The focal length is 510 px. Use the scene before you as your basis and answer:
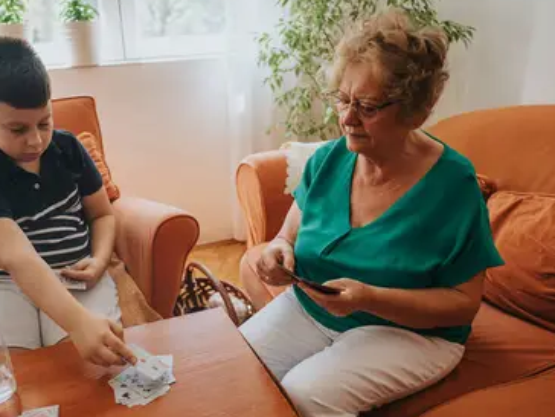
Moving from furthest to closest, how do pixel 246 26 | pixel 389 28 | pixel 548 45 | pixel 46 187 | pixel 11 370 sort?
1. pixel 246 26
2. pixel 548 45
3. pixel 46 187
4. pixel 389 28
5. pixel 11 370

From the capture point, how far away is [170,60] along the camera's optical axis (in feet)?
8.29

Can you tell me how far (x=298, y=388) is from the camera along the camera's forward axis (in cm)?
104

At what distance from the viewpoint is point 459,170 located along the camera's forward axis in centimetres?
111

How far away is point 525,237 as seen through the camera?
1337 millimetres

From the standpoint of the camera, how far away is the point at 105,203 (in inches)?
58.3

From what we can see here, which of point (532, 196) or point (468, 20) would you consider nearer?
point (532, 196)

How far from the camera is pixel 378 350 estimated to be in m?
1.08

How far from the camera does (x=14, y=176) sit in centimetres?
122

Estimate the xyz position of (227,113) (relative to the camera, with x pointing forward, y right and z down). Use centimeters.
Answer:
(270, -27, -50)

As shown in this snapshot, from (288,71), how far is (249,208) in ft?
3.27

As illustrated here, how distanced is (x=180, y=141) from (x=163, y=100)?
231 millimetres

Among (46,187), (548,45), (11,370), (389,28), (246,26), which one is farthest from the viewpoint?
(246,26)

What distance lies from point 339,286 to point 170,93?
185 cm

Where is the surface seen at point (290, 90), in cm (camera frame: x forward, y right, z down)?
(251, 6, -57)

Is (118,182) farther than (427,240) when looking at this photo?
Yes

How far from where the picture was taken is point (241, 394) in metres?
0.88

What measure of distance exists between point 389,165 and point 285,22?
155 cm

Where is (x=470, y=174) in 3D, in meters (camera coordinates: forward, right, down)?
(1.11, 0.40, -0.07)

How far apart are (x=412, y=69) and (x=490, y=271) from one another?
65cm

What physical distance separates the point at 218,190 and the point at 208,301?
1.19 meters

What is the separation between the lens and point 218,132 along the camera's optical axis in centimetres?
274

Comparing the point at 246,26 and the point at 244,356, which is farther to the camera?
the point at 246,26
